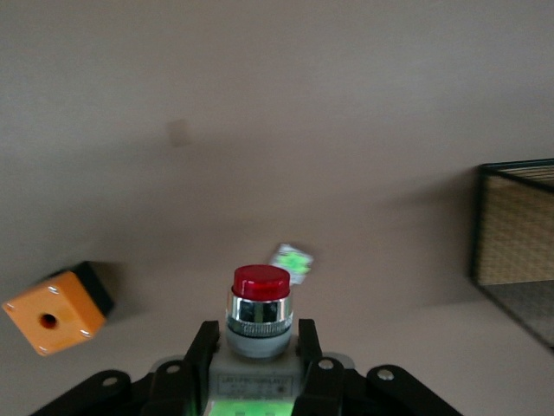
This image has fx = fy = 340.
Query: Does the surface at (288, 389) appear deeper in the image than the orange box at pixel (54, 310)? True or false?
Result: false
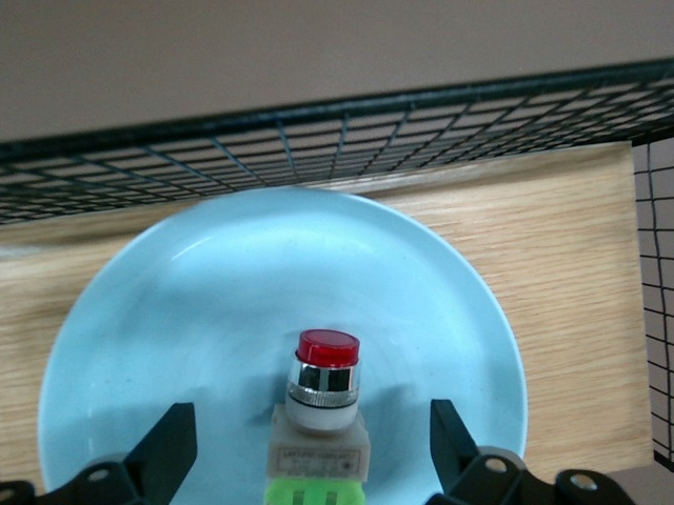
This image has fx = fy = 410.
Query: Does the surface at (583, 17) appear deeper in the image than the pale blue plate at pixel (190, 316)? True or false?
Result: true
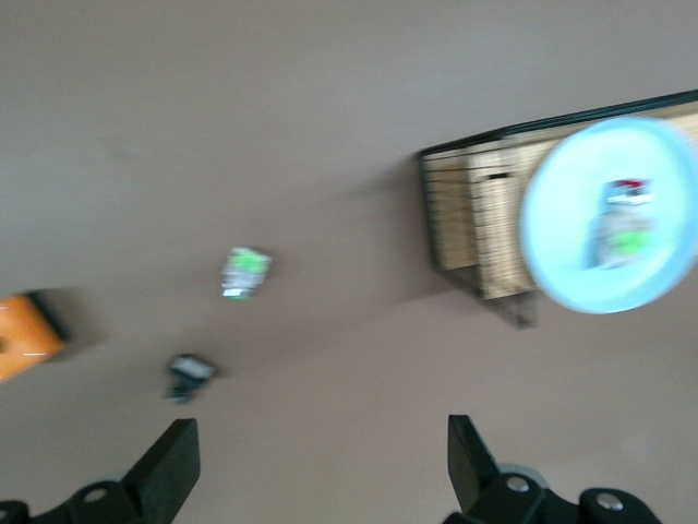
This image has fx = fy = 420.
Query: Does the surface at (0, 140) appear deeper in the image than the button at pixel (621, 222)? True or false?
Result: true
